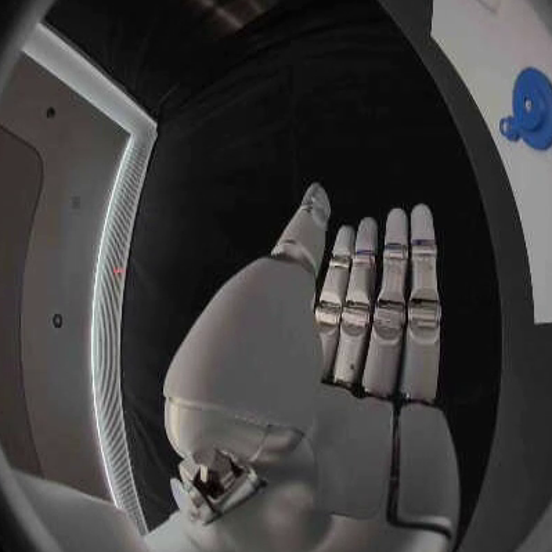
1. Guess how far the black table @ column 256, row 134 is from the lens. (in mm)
806
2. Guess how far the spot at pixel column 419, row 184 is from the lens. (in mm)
480
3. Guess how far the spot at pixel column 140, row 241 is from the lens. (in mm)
1140
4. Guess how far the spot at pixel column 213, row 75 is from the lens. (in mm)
1032
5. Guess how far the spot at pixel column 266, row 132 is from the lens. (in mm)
785
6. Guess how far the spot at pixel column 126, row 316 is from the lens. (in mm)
1109
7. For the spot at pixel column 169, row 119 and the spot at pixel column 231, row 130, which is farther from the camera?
spot at pixel column 169, row 119
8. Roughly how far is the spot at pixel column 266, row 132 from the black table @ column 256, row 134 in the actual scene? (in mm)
52
